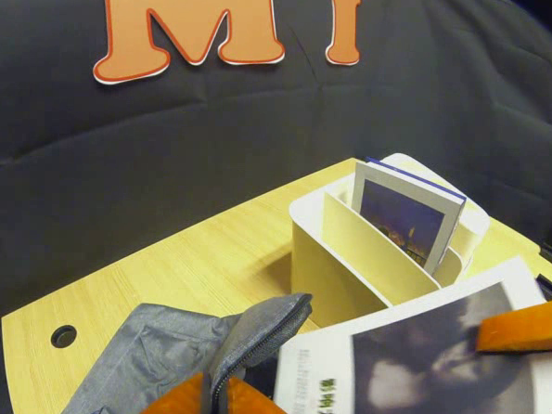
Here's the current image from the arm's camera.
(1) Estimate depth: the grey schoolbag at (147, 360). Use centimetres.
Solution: 32.3 cm
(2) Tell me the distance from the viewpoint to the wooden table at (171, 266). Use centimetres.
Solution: 55.2 cm
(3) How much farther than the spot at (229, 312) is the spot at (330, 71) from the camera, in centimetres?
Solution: 20.9 cm
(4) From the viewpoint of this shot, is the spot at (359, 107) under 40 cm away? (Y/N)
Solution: N
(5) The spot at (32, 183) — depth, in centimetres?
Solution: 34.2 cm
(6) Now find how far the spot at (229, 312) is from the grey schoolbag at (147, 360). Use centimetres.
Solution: 16.8 cm
